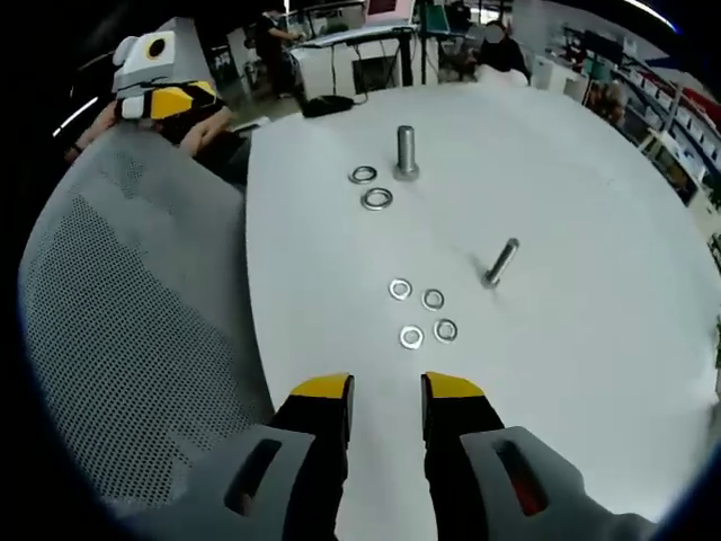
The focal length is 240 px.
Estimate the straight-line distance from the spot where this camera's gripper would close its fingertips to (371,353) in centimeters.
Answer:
5.6

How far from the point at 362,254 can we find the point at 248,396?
17.9cm

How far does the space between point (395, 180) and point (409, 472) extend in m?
0.300

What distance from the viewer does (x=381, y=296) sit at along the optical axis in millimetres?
204

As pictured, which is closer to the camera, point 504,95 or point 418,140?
point 418,140

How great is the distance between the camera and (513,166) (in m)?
0.283

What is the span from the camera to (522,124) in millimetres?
358

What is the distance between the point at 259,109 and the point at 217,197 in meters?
3.515

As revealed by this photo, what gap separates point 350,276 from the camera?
21.6cm

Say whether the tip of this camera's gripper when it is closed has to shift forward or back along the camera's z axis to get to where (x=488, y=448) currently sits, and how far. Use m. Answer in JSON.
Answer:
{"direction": "back", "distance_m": 0.079}

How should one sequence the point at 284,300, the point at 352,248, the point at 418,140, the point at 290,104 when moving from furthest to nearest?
1. the point at 290,104
2. the point at 418,140
3. the point at 352,248
4. the point at 284,300

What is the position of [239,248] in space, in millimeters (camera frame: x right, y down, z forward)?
(-175, -27, 268)

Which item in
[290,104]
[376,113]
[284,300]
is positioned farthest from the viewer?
[290,104]

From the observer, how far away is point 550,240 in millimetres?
216

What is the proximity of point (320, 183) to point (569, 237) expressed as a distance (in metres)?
0.323

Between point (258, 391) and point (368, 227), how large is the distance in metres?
0.202

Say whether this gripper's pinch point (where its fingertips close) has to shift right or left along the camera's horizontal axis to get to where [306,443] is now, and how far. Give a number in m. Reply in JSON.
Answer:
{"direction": "left", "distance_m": 0.033}

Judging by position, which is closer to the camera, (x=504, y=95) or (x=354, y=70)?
(x=504, y=95)

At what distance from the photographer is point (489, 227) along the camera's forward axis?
0.230 meters

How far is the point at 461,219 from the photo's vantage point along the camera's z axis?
0.239m

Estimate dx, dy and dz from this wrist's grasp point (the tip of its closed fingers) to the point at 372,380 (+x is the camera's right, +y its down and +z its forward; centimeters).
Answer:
(-1.5, 3.0, 4.1)

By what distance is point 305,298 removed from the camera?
0.209 meters

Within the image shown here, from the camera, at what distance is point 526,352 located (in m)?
0.164

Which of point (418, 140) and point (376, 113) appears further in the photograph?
point (376, 113)

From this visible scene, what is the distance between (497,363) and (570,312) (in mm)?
99

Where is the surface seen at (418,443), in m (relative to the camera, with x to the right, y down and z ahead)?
(0.031, 0.129, 0.140)

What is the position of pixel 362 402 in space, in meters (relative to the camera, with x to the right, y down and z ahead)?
(-0.011, 0.101, 0.161)
